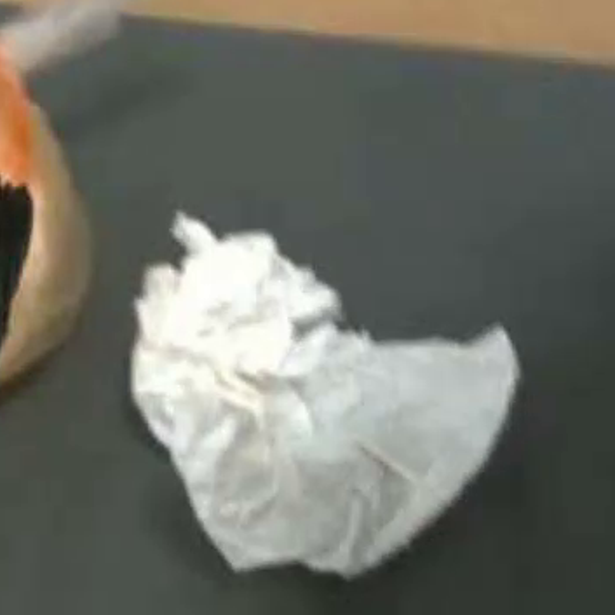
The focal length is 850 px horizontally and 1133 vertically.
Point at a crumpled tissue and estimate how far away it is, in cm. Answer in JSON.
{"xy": [316, 422], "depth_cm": 20.2}
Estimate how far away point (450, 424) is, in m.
0.207
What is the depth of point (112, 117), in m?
0.305
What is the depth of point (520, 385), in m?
0.234
